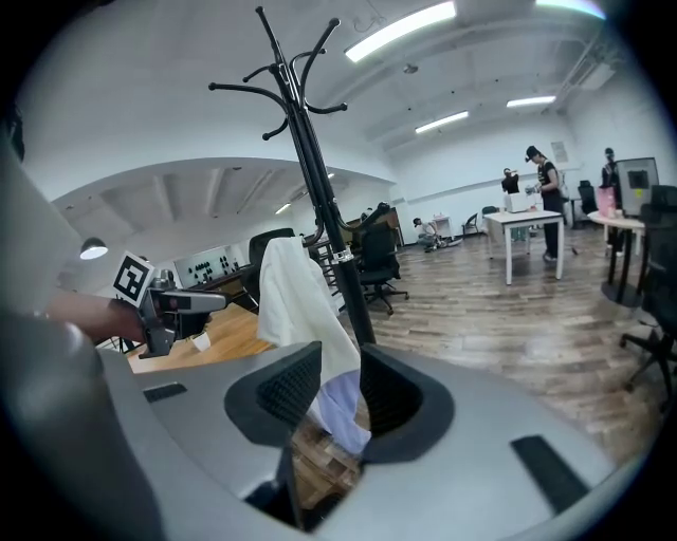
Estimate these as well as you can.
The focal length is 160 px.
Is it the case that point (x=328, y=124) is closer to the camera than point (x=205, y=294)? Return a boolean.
false
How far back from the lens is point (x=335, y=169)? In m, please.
around 2.51 m
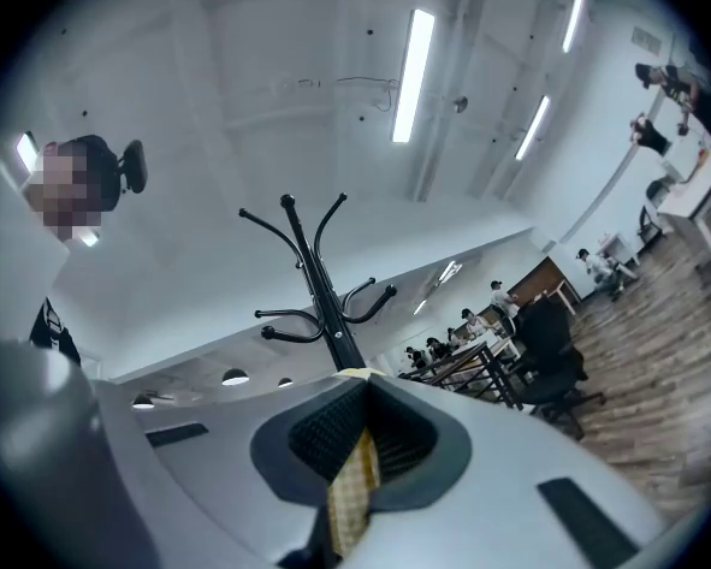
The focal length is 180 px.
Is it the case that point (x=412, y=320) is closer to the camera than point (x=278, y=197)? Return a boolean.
false
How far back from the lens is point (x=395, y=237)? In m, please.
around 2.51 m
